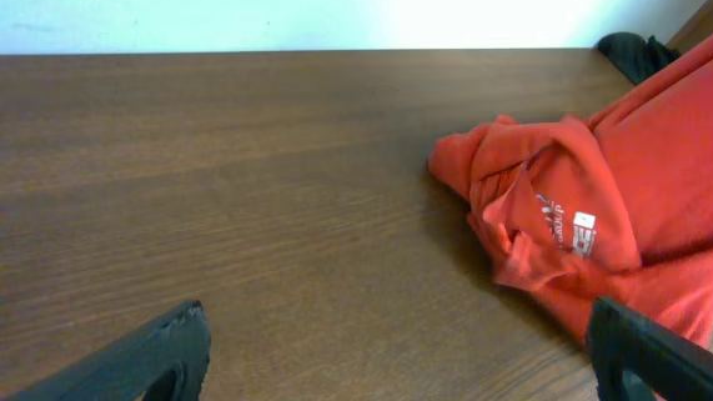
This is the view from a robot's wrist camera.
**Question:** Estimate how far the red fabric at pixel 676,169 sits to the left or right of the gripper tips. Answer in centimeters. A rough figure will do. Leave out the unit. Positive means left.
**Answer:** -19

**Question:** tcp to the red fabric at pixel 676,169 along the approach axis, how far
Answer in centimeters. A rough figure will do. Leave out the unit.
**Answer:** 19

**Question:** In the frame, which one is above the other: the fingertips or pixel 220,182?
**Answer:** pixel 220,182

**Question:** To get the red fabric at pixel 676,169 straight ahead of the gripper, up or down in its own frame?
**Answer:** down

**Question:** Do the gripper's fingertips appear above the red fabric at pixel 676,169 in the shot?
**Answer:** no

